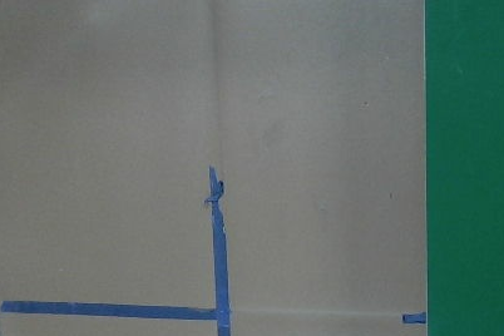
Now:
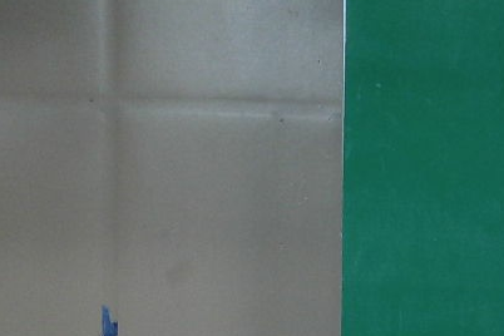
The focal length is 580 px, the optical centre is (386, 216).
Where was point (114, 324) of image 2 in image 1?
[220, 182]
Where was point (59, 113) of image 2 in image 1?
out of view
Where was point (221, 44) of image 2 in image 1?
out of view
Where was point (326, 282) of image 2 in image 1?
[409, 138]
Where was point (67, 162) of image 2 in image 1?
[170, 34]
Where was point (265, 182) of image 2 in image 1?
[349, 44]
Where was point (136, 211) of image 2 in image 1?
[233, 77]
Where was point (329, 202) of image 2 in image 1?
[409, 60]
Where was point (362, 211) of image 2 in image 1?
[445, 49]
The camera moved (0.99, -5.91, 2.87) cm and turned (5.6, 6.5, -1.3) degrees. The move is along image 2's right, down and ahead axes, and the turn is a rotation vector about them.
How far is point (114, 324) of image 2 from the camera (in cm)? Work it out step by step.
In image 1: (220, 182)
Lens distortion: small
Corrected for the turn = (220, 182) rotated by (-5.6, -6.5, 1.3) degrees = (147, 234)
Disparity in y = 234 - 324 = -90 px
Pixels from centre = 234 - 216 = 18 px
Depth = (focal length * move down - pixels from centre * move ahead) / disparity = (580 * (-5.91) - 18 * 2.87) / (-90) = (-3427.8 - 51.66) / (-90) = -3479.46 / (-90) = 38.7 cm
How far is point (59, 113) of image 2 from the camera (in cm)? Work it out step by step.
In image 1: out of view, so can't triangulate
Depth ≈ 37.5 cm
